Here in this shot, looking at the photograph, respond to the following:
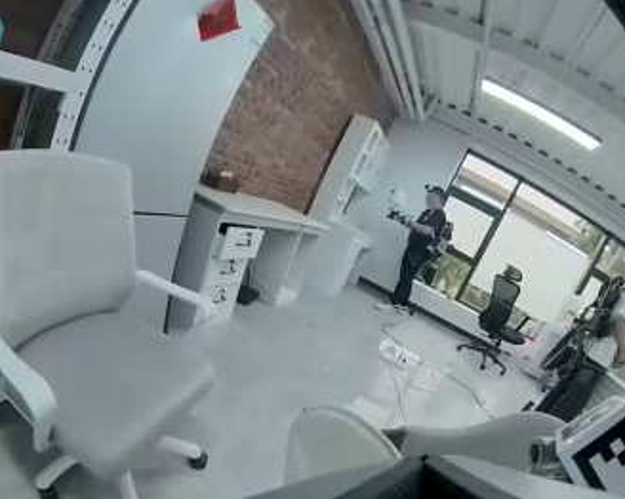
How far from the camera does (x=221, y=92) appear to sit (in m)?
1.106

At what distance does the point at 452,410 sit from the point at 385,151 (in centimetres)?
305.5

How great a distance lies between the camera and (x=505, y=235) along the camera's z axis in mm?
3514

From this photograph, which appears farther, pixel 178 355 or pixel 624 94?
pixel 624 94

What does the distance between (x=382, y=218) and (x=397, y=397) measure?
274.1cm

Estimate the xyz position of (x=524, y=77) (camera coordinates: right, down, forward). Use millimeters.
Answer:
(1774, -1765, 2139)

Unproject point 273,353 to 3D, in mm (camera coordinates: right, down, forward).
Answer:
(-252, 597, 1689)

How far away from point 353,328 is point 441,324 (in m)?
1.810

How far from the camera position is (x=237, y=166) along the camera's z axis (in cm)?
218.3

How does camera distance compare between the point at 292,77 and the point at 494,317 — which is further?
the point at 494,317

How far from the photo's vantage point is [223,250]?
60.74 inches

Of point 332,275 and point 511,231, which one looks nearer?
point 332,275

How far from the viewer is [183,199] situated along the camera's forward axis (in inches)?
47.12

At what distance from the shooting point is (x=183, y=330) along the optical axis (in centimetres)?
161.6

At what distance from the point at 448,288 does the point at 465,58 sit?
2931mm

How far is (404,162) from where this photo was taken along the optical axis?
12.636 feet

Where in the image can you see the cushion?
(334,442)

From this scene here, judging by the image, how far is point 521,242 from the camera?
3.415 m
